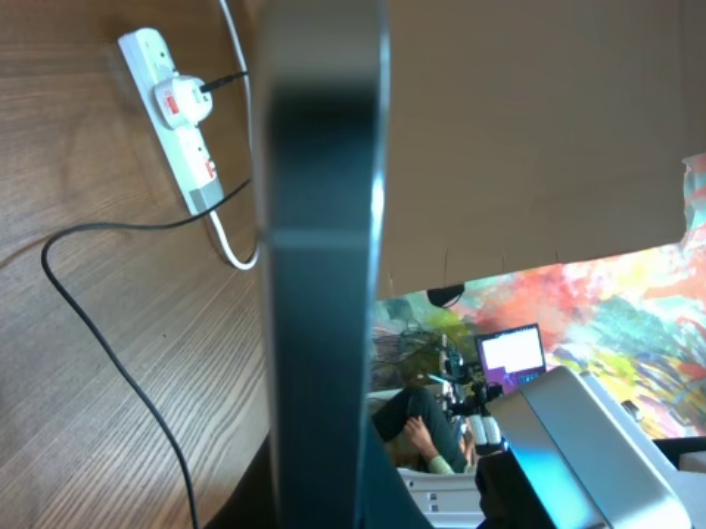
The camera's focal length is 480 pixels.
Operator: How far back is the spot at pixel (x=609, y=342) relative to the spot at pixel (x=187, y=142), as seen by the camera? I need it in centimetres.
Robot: Around 209.5 centimeters
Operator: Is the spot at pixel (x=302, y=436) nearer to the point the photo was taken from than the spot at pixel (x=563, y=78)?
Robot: Yes
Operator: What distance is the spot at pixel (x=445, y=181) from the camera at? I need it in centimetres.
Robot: Around 91.0 centimeters
